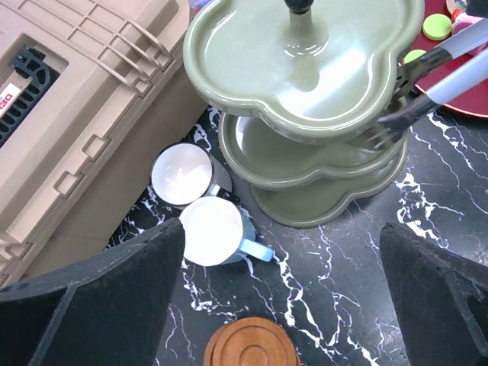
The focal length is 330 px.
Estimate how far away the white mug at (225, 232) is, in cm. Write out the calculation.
Actual span ≈ 7.5 cm
Edge pixels: (223, 199), (228, 262)
Span in the image = √((228 - 223)² + (262 - 199)²) = 63 px
Depth = focal length · actual span / span in the image = 330 · 7.5 / 63 = 39.3 cm
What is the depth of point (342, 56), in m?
0.272
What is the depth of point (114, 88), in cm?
35.7
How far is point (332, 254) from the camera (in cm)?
47.4
